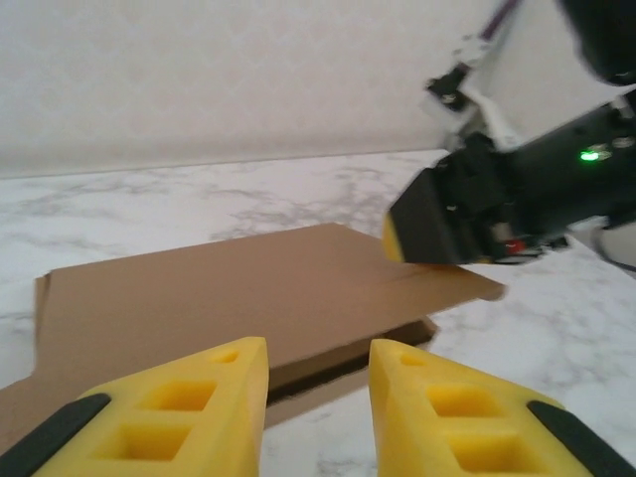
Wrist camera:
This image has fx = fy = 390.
Input: 0.9m: is point [75, 158] farther than that from the camera? Reply YES or NO.
Output: NO.
Input: Let me know the depth of point [241, 174].
Output: 0.580m.
Input: In this picture, how far from the camera is point [378, 218]?
Output: 0.558m.
Input: Can you measure point [324, 168] to point [33, 197]?
Output: 0.402m.
Input: For my depth test, please say which of point [581, 386] and point [324, 168] is the farther object.
Output: Point [324, 168].
Input: How far into the scene is point [33, 197], counting from the camera?
Output: 0.445m.
